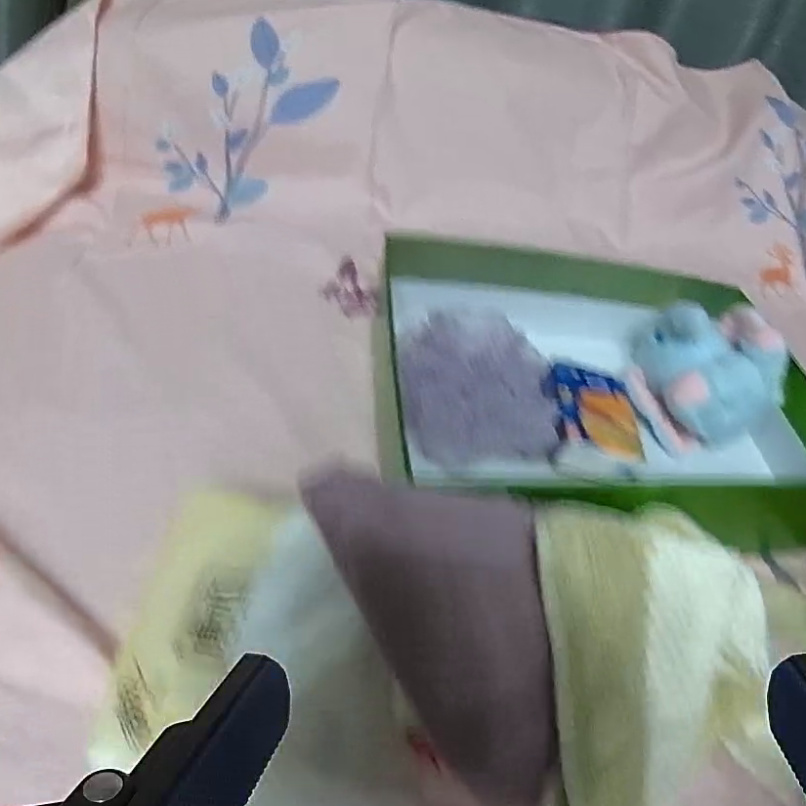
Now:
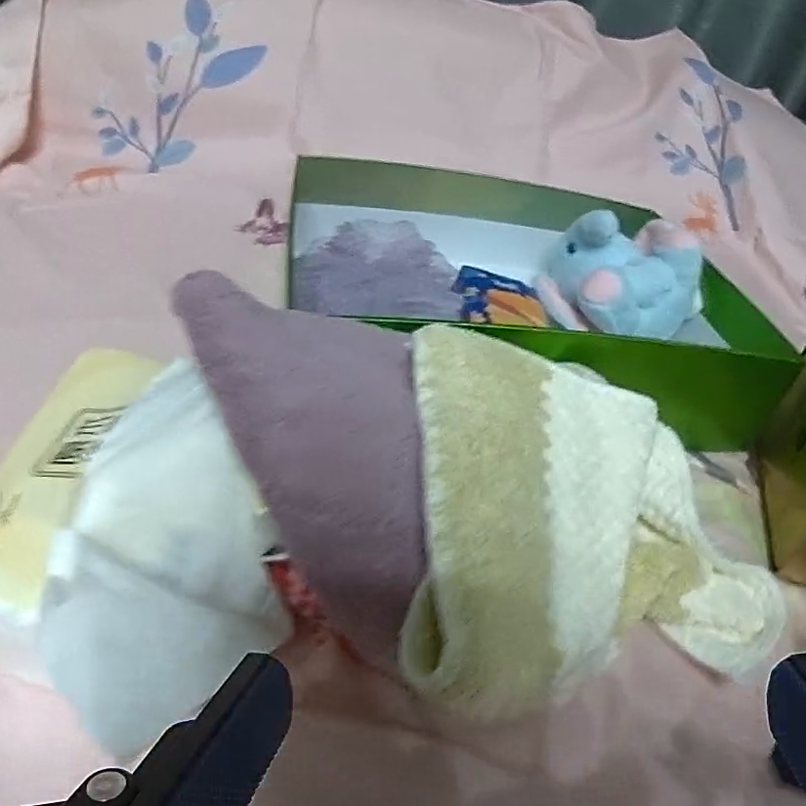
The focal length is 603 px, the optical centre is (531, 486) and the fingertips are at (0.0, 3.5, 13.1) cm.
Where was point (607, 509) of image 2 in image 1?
[695, 669]
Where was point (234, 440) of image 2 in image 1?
[372, 628]
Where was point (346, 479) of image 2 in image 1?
[478, 665]
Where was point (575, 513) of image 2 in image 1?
[670, 680]
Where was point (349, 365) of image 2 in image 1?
[477, 554]
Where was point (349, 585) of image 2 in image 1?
[484, 761]
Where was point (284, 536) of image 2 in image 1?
[424, 720]
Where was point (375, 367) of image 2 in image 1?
[501, 554]
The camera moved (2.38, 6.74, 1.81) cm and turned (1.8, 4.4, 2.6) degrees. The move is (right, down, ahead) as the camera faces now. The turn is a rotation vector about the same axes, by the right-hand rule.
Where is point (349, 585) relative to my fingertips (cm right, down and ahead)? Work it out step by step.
In image 1: (484, 761)
Lens distortion: too large to triangulate
Estimated depth ≈ 13.7 cm
Right of the camera ≈ -4.3 cm
Down from the camera ≈ 2.3 cm
From the fingertips = (right, down, depth) - fingertips = (-4.3, 2.3, 13.7) - (0.0, 3.5, 13.1) = (-4.3, -1.2, 0.6) cm
Between the fingers? maybe
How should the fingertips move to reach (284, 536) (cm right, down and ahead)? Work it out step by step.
In image 1: (424, 720)
Lens distortion: too large to triangulate
Estimated depth ≈ 13.6 cm
Right of the camera ≈ -5.9 cm
Down from the camera ≈ 1.2 cm
From the fingertips = (right, down, depth) - fingertips = (-5.9, 1.2, 13.6) - (0.0, 3.5, 13.1) = (-5.9, -2.3, 0.5) cm
Between the fingers? no
